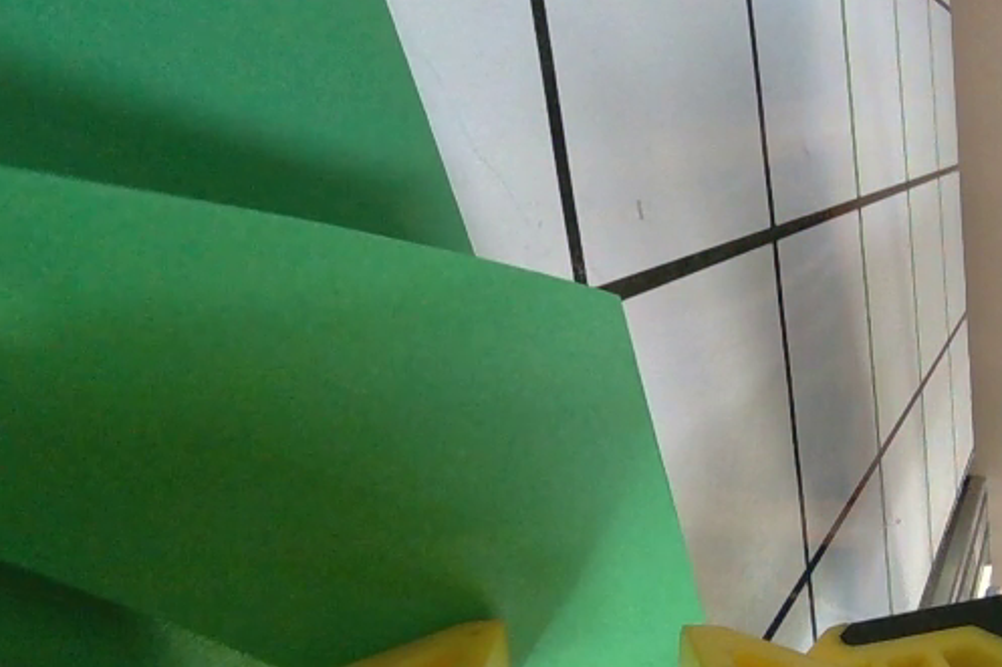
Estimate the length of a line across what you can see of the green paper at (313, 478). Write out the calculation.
Real size ≈ 4.1 cm
Endpoints: (245, 652), (407, 244)
Size in the image = sqrt((407 - 245)^2 + (652 - 244)^2) = 439 px
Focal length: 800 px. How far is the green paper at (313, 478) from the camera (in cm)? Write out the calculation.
Distance = focal length * real size / size in the image = 800 * 4.1 / 439 = 7.5 cm
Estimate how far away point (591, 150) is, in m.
0.138
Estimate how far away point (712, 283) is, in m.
0.180
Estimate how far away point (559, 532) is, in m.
0.096
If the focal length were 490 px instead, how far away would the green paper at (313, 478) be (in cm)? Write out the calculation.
Distance = focal length * real size / size in the image = 490 * 4.1 / 439 = 4.6 cm
